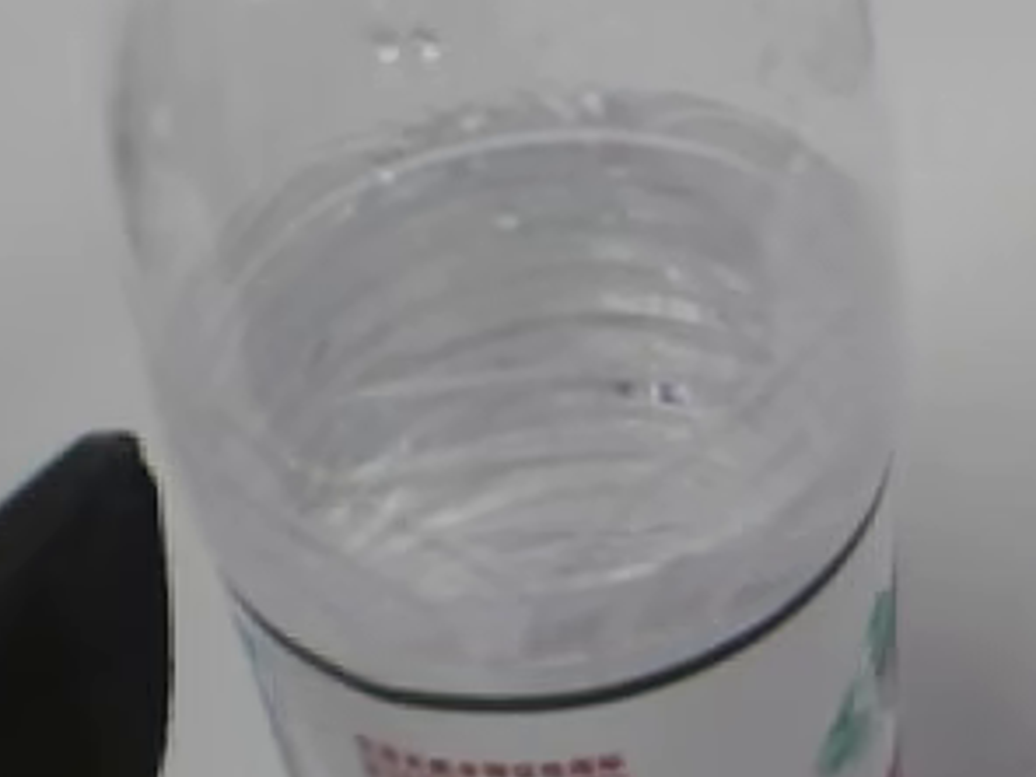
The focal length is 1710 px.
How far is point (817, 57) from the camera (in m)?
0.440
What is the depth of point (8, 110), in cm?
45.6
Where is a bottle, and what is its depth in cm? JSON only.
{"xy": [628, 768], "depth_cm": 14.0}
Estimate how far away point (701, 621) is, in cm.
13.5
